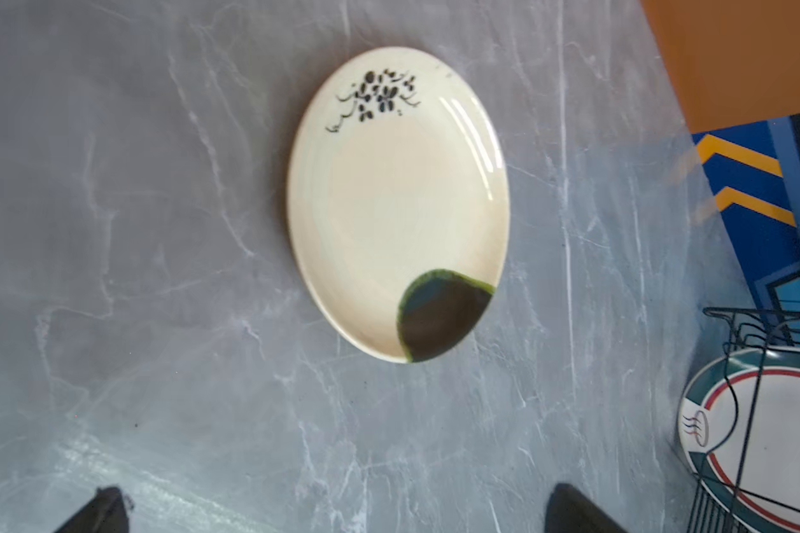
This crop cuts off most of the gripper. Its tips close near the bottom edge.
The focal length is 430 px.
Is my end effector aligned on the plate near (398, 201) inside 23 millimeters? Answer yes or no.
no
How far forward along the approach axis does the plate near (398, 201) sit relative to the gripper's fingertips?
16.5 centimeters
